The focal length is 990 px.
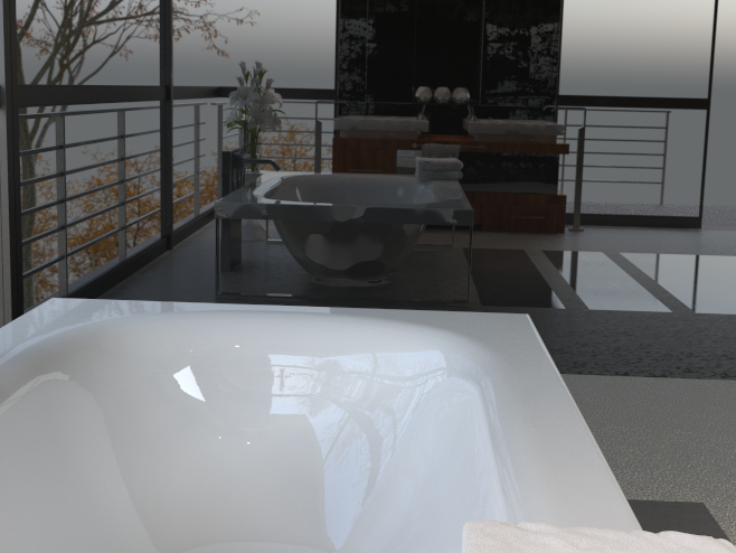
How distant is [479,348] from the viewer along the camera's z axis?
2354 millimetres

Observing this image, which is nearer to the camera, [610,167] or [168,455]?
[168,455]

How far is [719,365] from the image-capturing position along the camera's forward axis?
12.9 ft

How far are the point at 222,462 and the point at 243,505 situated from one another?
0.12 metres

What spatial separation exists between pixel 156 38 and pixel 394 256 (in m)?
1.25

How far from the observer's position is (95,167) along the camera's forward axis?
3.88 metres

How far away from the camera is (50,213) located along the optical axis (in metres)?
3.92

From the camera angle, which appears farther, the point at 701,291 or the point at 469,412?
the point at 701,291

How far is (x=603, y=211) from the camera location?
3.83 m

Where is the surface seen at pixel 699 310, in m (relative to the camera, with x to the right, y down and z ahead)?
(1.29, 0.13, 3.89)

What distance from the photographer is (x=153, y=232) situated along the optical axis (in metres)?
3.92

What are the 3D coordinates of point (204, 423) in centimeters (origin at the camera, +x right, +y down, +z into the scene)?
(-42, 37, 254)

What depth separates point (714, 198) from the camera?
3.80m

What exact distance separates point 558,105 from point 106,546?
239cm

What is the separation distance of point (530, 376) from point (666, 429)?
1411 mm

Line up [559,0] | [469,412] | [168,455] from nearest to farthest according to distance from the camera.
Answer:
[469,412] < [168,455] < [559,0]

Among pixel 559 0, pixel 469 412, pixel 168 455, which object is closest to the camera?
pixel 469 412

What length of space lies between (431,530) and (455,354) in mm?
504

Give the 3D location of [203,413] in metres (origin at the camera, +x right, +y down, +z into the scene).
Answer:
(-0.42, 0.35, 2.54)

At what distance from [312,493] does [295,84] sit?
1833mm

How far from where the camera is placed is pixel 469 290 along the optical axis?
12.8 feet

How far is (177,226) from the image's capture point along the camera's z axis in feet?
12.8
